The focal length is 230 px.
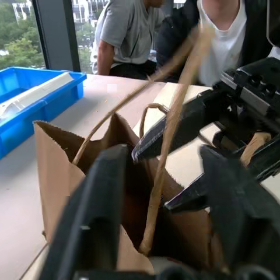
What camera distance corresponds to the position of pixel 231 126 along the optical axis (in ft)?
0.523

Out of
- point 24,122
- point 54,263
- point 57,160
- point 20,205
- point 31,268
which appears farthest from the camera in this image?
point 24,122

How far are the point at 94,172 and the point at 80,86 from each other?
51.9cm

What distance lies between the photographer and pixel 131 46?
1.291 metres

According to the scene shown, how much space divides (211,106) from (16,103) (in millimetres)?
362

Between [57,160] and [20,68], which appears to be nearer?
[57,160]

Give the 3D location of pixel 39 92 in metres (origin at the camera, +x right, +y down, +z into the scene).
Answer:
(-0.194, -0.092, 0.449)

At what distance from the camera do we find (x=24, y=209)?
0.286 m

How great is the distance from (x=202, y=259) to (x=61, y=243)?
0.543 feet

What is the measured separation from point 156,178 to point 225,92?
0.238ft

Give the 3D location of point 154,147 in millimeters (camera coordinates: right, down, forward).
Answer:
(8, 4, 134)

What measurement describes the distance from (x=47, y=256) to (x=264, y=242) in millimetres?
69

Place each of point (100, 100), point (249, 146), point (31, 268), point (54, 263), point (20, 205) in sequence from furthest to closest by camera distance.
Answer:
point (100, 100) → point (20, 205) → point (31, 268) → point (249, 146) → point (54, 263)

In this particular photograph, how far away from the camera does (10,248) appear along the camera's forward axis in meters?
0.241

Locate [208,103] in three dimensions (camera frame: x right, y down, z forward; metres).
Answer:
(0.047, -0.025, 0.161)

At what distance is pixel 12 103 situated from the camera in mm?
399

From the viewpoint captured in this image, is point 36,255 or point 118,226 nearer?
point 118,226

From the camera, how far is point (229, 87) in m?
0.143

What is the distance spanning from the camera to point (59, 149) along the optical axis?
148 millimetres

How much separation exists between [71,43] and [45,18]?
168 millimetres

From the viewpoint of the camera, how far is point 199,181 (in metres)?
0.117

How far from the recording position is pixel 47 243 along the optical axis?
9.65 inches
